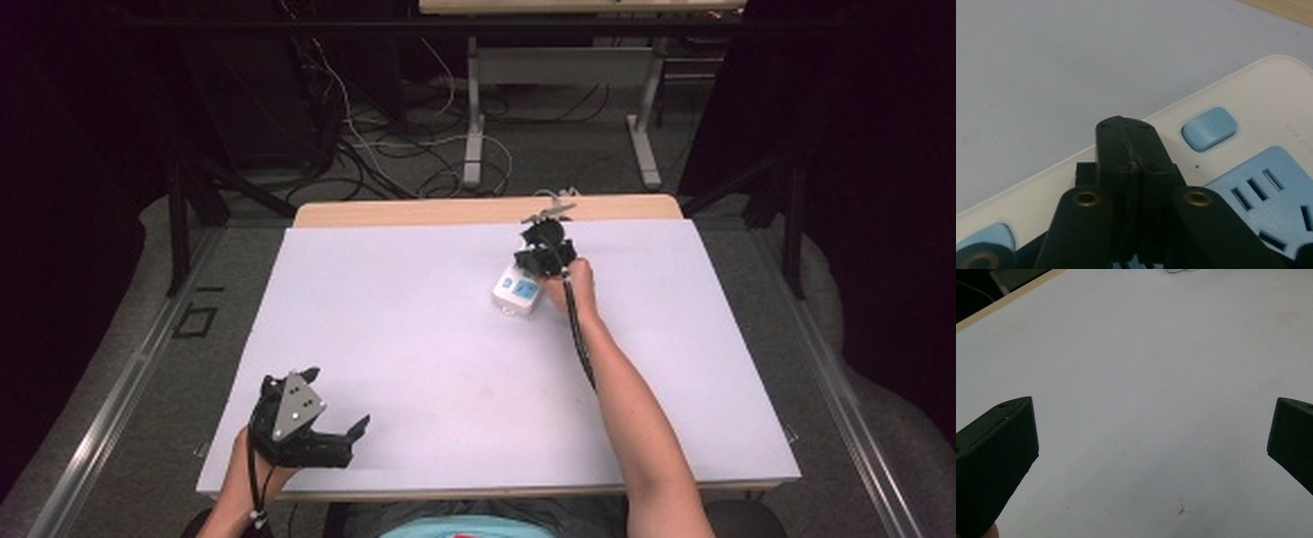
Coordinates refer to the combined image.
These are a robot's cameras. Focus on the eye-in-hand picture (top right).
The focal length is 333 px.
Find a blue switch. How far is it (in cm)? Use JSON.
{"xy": [1208, 129], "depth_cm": 11.3}
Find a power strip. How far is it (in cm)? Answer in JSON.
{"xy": [1306, 119], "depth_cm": 11.5}
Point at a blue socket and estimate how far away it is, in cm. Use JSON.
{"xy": [1290, 205], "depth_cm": 10.2}
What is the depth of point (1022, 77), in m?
0.17
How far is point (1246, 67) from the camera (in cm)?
12.7
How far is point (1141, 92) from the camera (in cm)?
16.1
